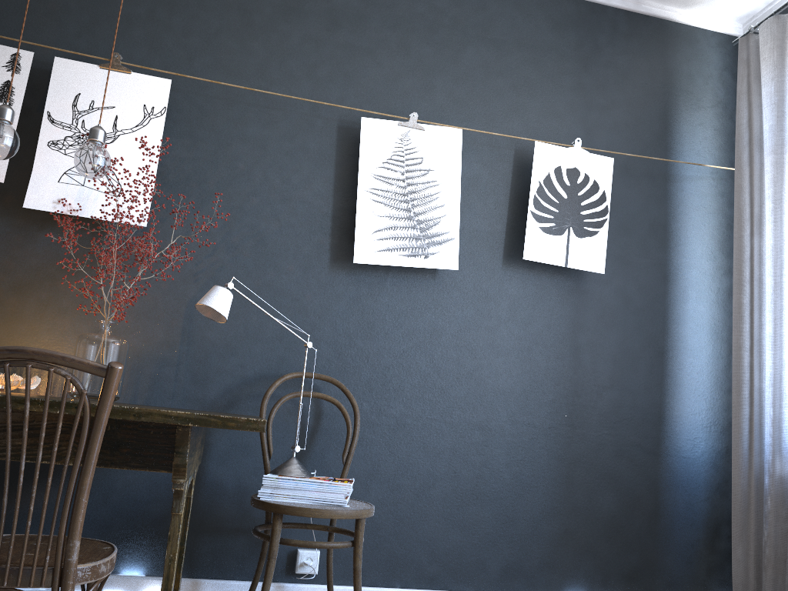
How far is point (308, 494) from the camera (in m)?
2.441
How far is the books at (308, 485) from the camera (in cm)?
244.7
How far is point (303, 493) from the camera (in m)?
2.439
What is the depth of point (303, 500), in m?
2.432
